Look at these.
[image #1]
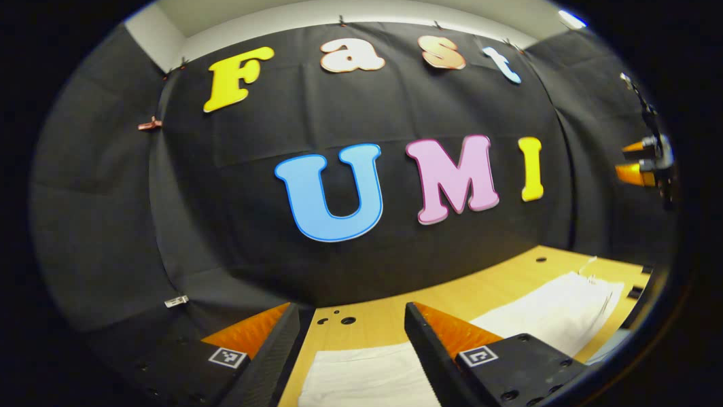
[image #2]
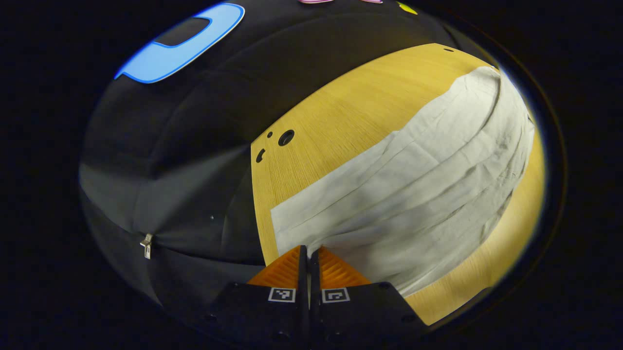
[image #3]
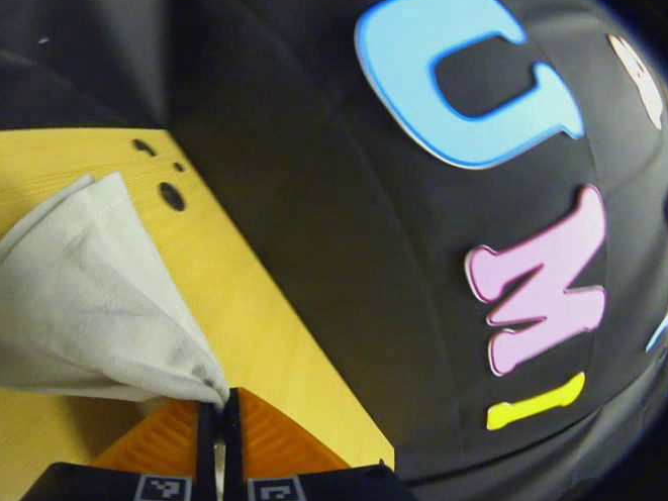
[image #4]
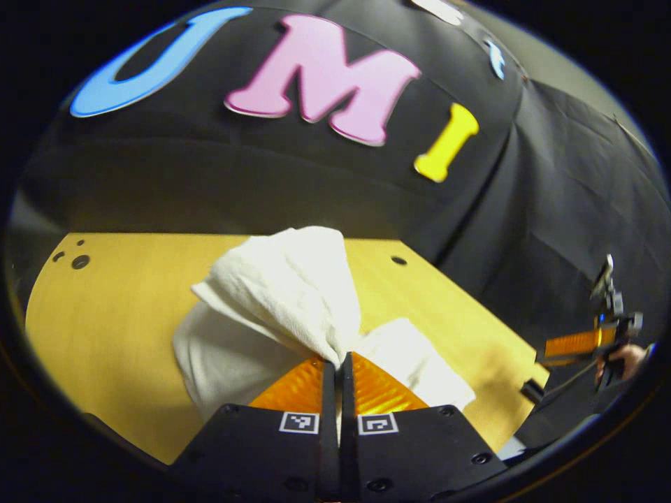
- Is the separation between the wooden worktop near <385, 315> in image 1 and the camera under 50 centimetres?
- no
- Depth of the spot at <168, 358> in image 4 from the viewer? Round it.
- 17 centimetres, roughly.
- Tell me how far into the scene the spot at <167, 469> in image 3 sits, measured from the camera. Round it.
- I'd say 6 centimetres.
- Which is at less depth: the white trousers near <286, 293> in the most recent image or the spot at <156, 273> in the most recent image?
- The white trousers near <286, 293> in the most recent image is nearer the lens.
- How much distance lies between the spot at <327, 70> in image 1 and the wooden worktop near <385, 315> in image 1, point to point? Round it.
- The distance is about 100 centimetres.
